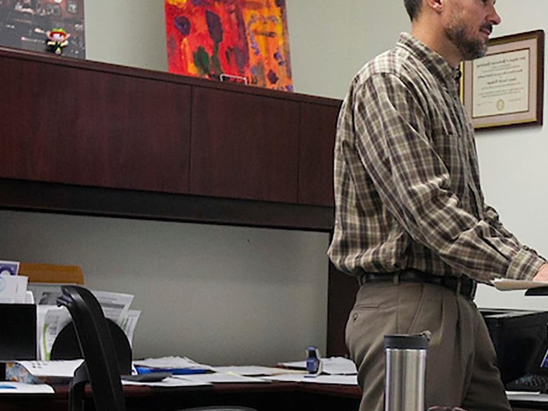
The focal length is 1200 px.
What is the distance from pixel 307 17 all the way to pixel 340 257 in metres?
2.34

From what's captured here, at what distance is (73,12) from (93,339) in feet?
4.80

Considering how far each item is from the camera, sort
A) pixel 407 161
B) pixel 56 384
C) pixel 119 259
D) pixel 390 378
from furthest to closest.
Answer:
pixel 119 259 → pixel 56 384 → pixel 407 161 → pixel 390 378

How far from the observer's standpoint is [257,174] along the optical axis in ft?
13.7

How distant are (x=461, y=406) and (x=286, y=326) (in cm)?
211

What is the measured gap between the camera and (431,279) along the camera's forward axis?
249 centimetres

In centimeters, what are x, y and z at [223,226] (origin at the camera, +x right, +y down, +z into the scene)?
(-18, 8, 451)

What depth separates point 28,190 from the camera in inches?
148

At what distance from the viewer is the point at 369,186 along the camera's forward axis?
8.29ft

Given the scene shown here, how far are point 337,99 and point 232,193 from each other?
0.57m

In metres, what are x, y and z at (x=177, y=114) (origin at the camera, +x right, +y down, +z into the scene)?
(-0.31, -0.30, 3.97)

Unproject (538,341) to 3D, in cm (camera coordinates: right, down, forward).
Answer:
(78, 40, 350)

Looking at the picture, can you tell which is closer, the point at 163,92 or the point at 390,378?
the point at 390,378

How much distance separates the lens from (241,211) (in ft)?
13.9

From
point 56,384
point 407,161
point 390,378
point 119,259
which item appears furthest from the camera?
point 119,259

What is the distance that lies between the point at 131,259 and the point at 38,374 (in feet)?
2.89

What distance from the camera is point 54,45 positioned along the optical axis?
3.88 metres

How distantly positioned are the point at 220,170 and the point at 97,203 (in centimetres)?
42

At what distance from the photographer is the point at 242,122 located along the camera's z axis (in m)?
4.11

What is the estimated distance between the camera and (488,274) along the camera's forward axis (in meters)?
2.30

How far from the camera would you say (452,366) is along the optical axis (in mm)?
2479

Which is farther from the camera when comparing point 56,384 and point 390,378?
point 56,384

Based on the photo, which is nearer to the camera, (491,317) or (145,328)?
(491,317)
